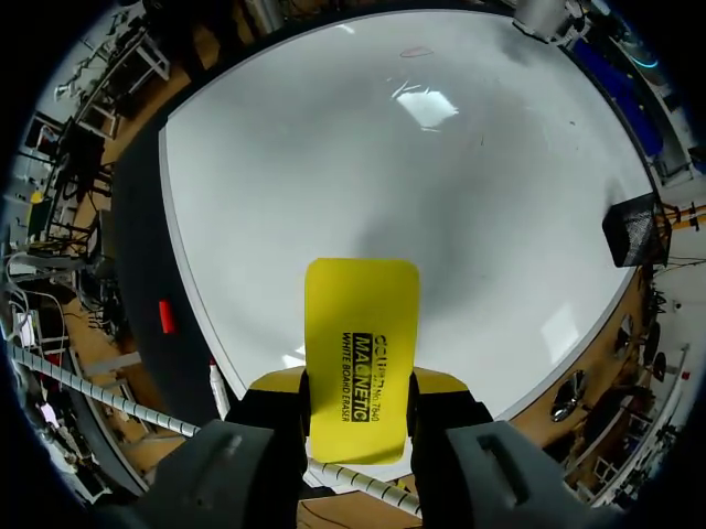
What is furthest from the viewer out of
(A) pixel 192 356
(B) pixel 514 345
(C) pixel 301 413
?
(A) pixel 192 356

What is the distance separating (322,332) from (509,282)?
178 millimetres

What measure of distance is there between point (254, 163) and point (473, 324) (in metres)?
0.260

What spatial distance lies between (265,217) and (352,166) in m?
0.092

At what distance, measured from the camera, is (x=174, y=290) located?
0.208 metres

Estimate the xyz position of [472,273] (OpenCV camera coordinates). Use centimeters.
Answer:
(9.8, 0.4, 18.4)

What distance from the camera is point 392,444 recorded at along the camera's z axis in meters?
0.087

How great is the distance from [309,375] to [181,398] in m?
0.269

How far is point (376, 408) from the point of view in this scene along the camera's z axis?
0.088m

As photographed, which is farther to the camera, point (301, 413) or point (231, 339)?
point (231, 339)

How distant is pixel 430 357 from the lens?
183 mm

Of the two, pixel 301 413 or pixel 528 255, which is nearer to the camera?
pixel 301 413

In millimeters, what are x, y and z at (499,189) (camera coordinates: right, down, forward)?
(136, -78, 186)

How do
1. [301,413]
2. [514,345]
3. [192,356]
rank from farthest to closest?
[192,356] > [514,345] > [301,413]

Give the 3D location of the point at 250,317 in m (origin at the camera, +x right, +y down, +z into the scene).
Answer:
(-0.099, 0.044, 0.194)

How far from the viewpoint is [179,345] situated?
0.205 metres

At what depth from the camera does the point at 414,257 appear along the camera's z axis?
18.8 centimetres

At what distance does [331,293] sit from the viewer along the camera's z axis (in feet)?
0.299

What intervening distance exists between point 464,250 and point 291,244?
0.491ft

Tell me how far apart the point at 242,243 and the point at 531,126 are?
0.358 metres

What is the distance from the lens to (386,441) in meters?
0.087

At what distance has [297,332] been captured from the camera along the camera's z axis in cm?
19.0
